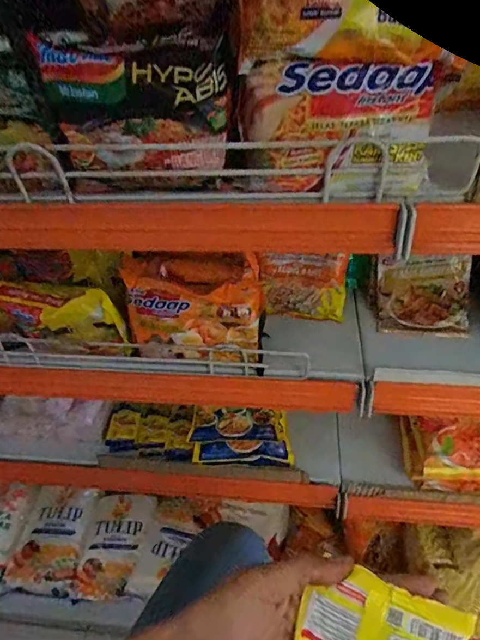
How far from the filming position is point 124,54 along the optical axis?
27.0 cm

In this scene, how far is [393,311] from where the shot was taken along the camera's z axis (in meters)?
0.496

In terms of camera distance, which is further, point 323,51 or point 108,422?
point 108,422

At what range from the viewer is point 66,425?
0.678m

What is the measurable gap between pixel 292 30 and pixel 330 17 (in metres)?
0.022

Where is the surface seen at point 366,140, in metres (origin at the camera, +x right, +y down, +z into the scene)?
(0.084, -0.119, 0.283)

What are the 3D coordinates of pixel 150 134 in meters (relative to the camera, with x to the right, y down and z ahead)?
(-0.062, -0.128, 0.294)

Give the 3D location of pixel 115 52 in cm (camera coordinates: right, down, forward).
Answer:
(-7.9, -17.0, 27.1)

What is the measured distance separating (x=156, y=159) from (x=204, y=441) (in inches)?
16.73

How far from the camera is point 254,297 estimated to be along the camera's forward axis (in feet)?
1.337

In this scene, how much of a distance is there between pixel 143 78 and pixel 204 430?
0.482m

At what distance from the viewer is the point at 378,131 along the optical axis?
28.0 centimetres

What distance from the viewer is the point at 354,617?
27.0cm

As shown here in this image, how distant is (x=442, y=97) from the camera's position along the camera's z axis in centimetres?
42.3

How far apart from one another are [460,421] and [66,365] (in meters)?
0.518

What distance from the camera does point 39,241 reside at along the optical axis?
36.5 centimetres

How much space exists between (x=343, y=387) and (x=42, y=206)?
329 millimetres

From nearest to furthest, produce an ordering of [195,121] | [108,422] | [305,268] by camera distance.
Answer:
[195,121] → [305,268] → [108,422]

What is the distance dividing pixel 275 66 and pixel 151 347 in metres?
0.285

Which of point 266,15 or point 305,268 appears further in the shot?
point 305,268

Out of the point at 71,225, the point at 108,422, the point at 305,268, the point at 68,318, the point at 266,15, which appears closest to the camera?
the point at 266,15

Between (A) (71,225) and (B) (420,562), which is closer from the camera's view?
(A) (71,225)

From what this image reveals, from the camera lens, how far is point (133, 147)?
300 mm
